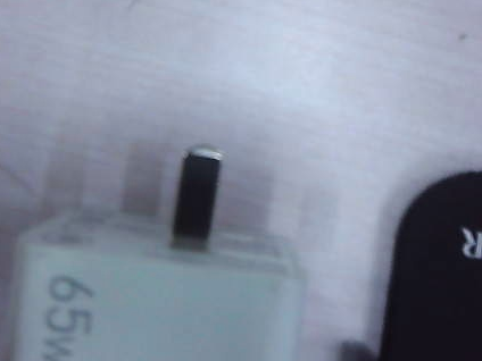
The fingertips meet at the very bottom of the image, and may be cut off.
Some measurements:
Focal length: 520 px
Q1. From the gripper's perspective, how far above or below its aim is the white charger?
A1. Up by 1.8 cm

